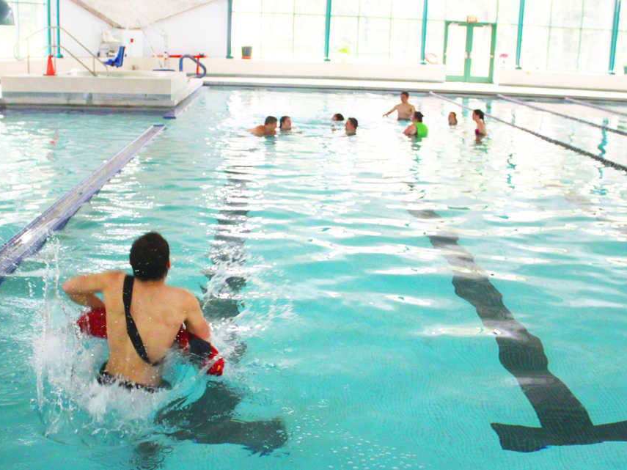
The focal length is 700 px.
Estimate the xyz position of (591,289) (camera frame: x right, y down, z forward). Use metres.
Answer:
(1.66, 0.32, 4.13)

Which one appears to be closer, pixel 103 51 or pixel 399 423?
pixel 399 423

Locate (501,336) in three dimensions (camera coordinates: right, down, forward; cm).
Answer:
(93, 50, 344)

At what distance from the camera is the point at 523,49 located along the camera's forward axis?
50.9 meters

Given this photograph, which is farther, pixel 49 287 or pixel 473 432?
pixel 49 287

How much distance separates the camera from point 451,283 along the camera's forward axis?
4.18 m

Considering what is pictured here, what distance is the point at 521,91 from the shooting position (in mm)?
20531

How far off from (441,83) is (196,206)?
19.0 metres

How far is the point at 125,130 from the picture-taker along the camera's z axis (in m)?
10.2

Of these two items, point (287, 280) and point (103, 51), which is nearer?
point (287, 280)

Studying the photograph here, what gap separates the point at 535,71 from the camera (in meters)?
23.7

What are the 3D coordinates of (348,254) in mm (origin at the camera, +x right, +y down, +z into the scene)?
(237, 133, 4688)

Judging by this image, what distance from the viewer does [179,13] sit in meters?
24.2

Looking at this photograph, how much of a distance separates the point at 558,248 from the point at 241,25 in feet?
139

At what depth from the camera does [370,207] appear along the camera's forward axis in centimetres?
607

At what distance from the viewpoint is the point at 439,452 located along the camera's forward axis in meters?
2.47

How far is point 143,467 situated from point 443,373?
1358 millimetres

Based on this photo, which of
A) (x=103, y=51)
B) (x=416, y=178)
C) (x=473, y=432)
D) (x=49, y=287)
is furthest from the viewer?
(x=103, y=51)

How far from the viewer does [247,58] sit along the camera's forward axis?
24.7 meters

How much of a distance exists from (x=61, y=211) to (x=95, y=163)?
7.51 ft

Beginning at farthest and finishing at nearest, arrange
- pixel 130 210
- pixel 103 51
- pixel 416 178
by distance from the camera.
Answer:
pixel 103 51, pixel 416 178, pixel 130 210

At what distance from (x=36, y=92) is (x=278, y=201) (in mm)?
8145

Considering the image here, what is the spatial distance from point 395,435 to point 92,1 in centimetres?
2254
